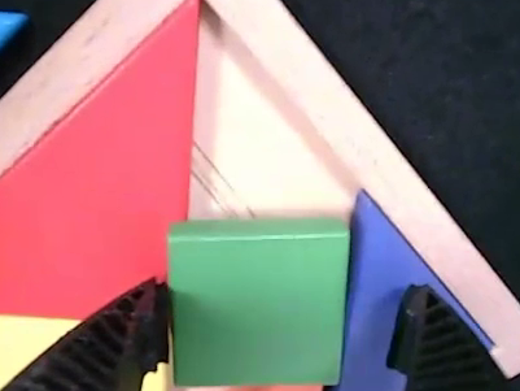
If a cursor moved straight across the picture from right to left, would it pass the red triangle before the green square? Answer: no
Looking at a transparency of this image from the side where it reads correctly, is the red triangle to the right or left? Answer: left
